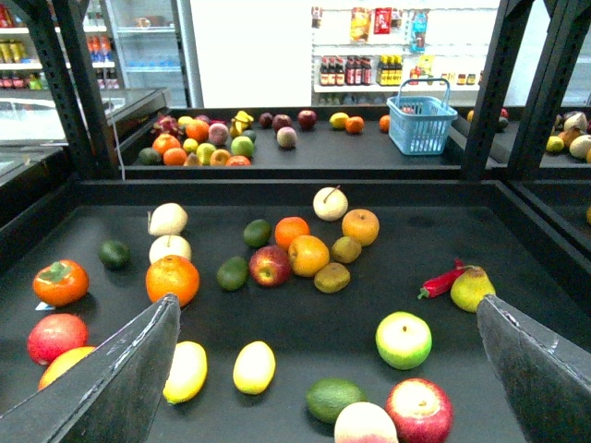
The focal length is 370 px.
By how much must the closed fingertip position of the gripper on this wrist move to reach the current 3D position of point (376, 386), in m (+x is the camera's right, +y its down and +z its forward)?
(0.113, 0.217, 0.446)

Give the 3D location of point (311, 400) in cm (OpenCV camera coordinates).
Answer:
(2.1, 23.4, 49.1)

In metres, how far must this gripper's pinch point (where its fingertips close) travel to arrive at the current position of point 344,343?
0.548

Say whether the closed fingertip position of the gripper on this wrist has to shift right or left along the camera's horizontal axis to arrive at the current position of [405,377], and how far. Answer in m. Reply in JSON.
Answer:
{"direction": "right", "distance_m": 0.160}

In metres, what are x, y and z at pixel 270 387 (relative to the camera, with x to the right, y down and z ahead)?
(-0.038, 0.241, 0.547)

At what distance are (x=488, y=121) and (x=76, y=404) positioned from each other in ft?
3.642

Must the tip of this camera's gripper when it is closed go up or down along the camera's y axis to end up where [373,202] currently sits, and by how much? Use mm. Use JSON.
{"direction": "up", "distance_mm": 89}

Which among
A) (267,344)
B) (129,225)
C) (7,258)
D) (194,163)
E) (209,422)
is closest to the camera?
(209,422)

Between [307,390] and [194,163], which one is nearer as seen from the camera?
[307,390]

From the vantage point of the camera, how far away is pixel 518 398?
8.5 cm

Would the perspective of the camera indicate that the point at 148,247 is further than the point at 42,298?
Yes

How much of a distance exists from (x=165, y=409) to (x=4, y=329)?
0.359m

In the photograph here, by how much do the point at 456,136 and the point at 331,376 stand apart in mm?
1234

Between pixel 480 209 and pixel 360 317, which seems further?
pixel 480 209

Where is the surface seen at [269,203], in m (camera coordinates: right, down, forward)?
(-0.075, -0.063, 1.047)

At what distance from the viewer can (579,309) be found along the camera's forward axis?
2.233 feet

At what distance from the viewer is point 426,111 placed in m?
1.688

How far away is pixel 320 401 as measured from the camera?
484 mm

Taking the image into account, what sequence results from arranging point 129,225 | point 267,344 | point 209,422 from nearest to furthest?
1. point 209,422
2. point 267,344
3. point 129,225

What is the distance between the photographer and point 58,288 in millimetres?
654

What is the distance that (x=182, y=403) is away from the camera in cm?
52.5

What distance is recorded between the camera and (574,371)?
6.9cm

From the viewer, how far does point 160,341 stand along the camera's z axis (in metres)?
0.088

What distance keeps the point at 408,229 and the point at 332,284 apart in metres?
0.322

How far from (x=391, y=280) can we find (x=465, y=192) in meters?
0.449

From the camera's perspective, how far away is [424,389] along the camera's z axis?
18.16 inches

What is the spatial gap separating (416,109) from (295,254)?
1.273 meters
